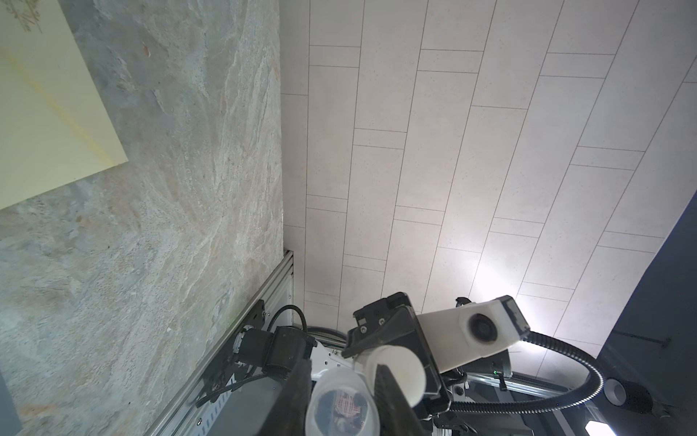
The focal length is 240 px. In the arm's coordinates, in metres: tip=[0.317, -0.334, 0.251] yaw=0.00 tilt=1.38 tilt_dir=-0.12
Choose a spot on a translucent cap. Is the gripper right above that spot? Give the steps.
Translucent cap: at (341, 405)
Where the gripper would land: left of the picture
Gap right in the picture ≈ -0.014 m, after correcting for the viewing angle (in raw pixels, the point is right of the landing spot)
Gap up in the picture ≈ 0.008 m
Picture right, in the arm's axes = (cos(yaw), sin(yaw)) = (cos(0.00), sin(0.00)) = (1.000, 0.000)
Picture up, in the arm's axes = (-sin(yaw), cos(yaw)) = (0.000, 1.000)
Move = gap right * picture right + gap up * picture up = -0.014 * (1.000, 0.000) + 0.008 * (0.000, 1.000) = (-0.014, 0.008) m
Target = tip + move = (0.317, -0.334) + (-0.014, 0.008) = (0.303, -0.326) m
Length of the move = sqrt((-0.014)^2 + 0.008^2) = 0.016 m
Lined up (within 0.02 m)? 0.016 < 0.02, so yes
